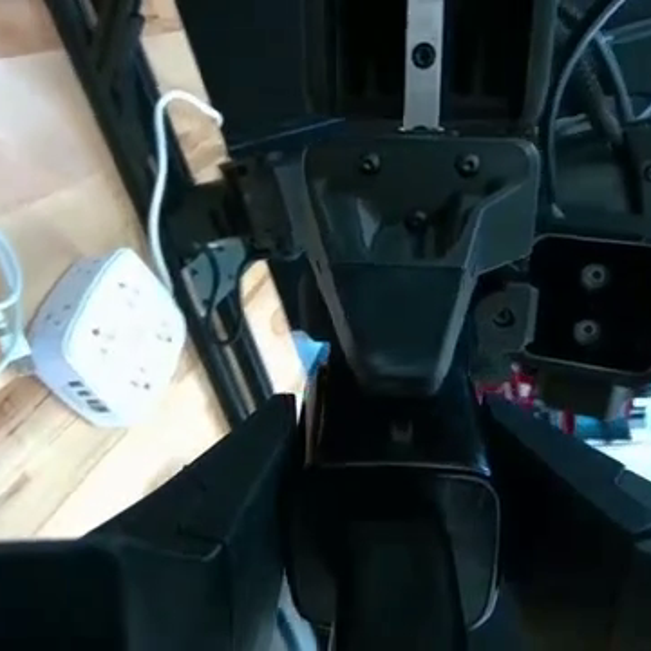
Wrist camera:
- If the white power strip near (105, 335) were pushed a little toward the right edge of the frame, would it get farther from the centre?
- no
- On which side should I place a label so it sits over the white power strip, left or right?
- left
